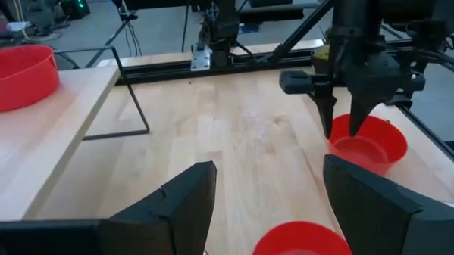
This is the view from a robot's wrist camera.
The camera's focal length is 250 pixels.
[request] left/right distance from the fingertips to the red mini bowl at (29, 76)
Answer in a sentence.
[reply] The lateral move that lines the hand up with the red mini bowl at (29, 76) is 0.276 metres left.
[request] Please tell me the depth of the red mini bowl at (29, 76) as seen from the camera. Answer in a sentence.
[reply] The photo places the red mini bowl at (29, 76) at a depth of 0.298 metres.
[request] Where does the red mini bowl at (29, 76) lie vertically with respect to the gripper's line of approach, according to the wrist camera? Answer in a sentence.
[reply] Seen from the wrist camera, the red mini bowl at (29, 76) sits off the gripper axis vertically, at 0.006 metres up.
